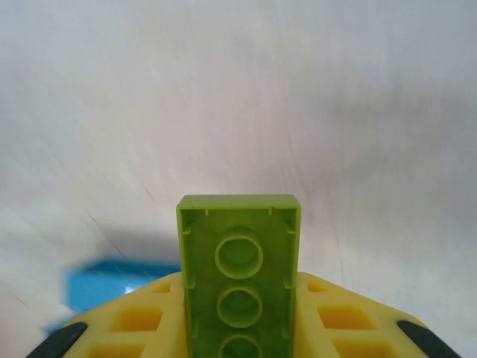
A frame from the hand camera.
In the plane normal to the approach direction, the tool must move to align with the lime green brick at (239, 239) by 0.0 cm to the left and 2.5 cm up.
